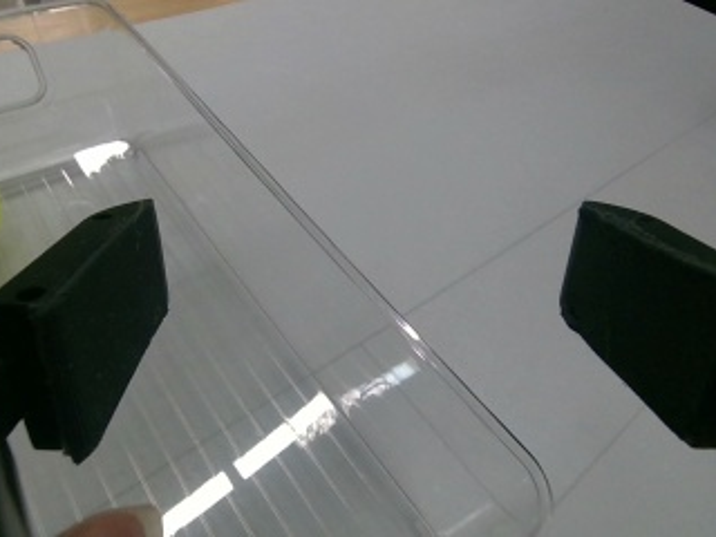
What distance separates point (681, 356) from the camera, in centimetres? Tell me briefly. Measured from the camera, point (681, 356) is 7.4 cm away.
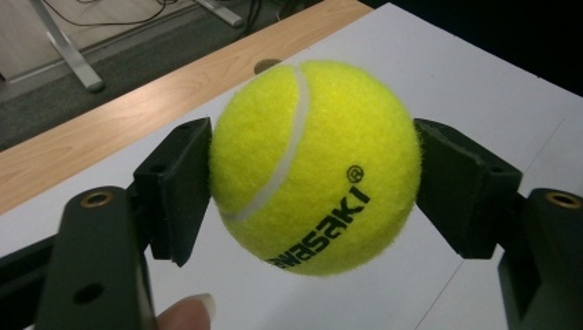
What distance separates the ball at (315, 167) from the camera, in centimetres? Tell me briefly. Measured from the camera, the ball at (315, 167) is 7.9 cm away.
